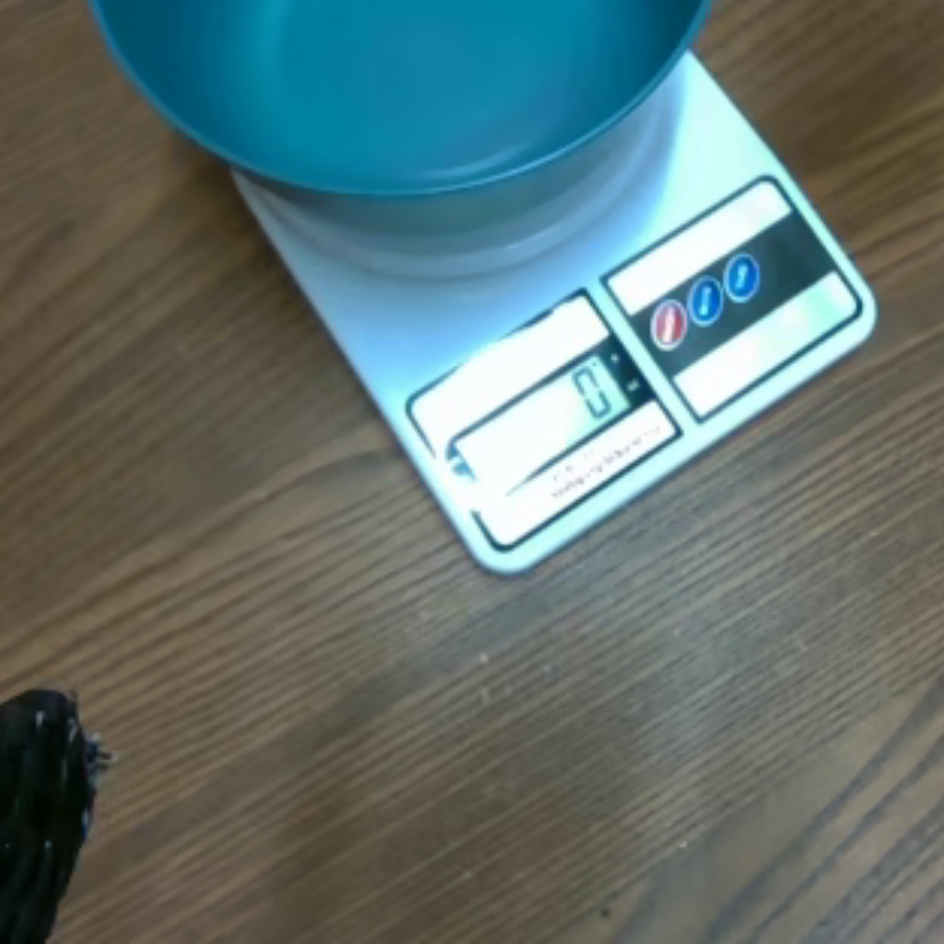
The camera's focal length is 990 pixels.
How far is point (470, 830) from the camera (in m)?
0.293
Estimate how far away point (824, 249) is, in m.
0.321
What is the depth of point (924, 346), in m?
0.332
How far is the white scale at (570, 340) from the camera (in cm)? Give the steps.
Physical size ≈ 15.3 cm
Edges: (366, 386), (756, 131)
Apparent size = √((756 − 366)² + (386 − 131)²) = 466 px
Depth = focal length × physical size ÷ apparent size = 990 × 15.3 ÷ 466 = 32.5 cm
